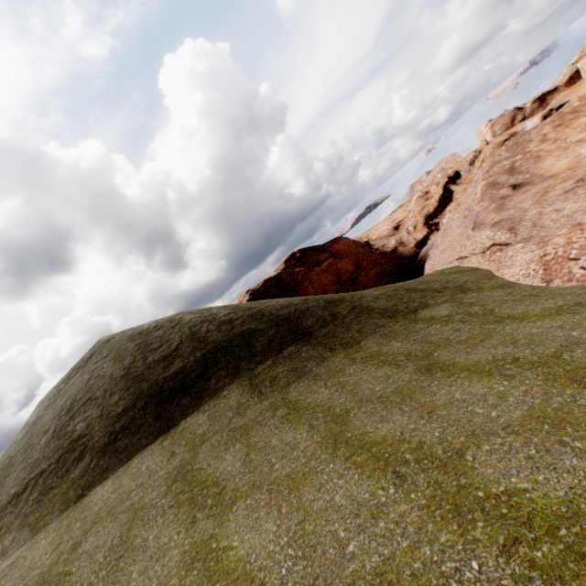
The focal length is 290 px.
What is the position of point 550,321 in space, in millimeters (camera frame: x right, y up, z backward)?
(6450, -722, -7332)

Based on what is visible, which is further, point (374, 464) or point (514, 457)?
point (374, 464)

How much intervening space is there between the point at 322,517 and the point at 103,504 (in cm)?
704

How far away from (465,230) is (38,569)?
27682 millimetres

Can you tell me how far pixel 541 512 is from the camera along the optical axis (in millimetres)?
2977

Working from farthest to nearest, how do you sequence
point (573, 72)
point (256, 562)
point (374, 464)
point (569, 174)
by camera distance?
point (573, 72)
point (569, 174)
point (374, 464)
point (256, 562)

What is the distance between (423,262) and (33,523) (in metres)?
30.5

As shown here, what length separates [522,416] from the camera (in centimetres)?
453

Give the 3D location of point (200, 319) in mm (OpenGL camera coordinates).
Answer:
(-5008, -1406, -15789)

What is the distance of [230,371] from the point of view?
11609mm

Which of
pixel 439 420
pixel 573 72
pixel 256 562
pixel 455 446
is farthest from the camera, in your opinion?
pixel 573 72

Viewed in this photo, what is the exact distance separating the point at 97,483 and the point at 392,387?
9.49m

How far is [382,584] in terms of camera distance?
9.98 feet

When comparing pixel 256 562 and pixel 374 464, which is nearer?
pixel 256 562

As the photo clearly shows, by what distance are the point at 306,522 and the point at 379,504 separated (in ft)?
3.90

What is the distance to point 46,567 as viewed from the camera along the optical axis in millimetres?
6762

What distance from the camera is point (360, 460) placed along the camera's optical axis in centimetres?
532

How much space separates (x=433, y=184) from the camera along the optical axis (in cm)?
4600

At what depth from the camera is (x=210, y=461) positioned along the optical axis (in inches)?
300

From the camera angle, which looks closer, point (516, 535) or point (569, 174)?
point (516, 535)

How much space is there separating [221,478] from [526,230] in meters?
15.8

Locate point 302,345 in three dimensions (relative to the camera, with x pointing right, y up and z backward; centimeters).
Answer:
(39, -213, -1187)

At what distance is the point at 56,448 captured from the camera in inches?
435
